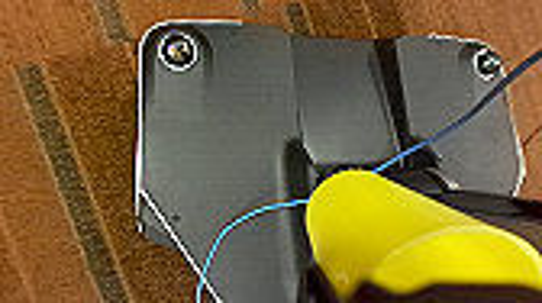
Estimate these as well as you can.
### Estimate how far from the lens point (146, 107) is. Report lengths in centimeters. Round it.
~41cm

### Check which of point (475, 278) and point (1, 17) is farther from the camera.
Point (1, 17)

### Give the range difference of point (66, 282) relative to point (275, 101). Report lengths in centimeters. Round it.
~18cm

